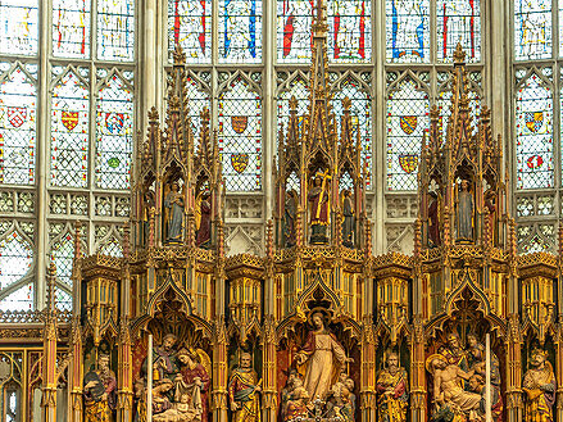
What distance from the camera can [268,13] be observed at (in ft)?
90.2

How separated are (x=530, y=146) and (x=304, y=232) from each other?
1010 centimetres

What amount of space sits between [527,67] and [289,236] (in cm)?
1033

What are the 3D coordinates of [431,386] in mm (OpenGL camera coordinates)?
(1663, -1946, -17279)

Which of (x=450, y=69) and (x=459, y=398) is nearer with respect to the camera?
(x=459, y=398)

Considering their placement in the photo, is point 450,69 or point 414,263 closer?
point 414,263

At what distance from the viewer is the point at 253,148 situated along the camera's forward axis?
88.6ft

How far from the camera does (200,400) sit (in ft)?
56.8

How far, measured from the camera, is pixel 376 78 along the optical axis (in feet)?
89.1

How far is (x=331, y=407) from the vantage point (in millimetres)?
17172

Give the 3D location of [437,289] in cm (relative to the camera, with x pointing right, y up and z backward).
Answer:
(174, -87, -1736)

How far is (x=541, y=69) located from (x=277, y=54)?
4.56 meters

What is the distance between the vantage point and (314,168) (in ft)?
58.6

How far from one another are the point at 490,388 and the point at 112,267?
4.40 metres

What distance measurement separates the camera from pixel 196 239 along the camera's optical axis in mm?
17771

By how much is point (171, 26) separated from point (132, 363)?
442 inches

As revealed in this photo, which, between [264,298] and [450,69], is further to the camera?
[450,69]

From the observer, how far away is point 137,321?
17320 millimetres

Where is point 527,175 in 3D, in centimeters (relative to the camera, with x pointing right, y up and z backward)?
(419, 61, -2665)

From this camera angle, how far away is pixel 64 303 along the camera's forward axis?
27.1 metres

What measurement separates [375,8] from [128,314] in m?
11.6
